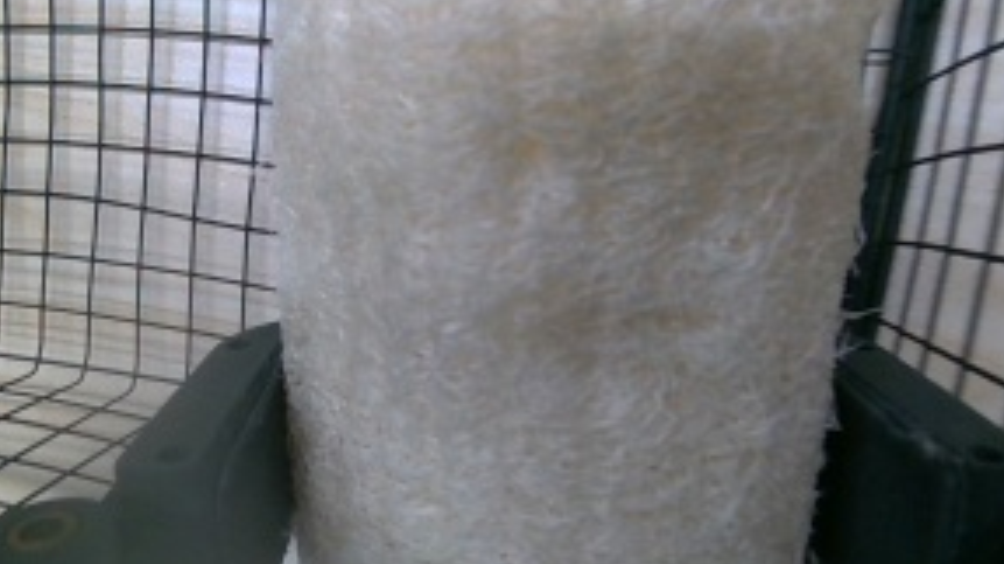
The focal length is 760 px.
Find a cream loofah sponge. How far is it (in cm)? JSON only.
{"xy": [571, 310], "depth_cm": 6.3}
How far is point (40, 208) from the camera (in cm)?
17.8
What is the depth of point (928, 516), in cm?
6.9
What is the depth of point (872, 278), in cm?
13.7
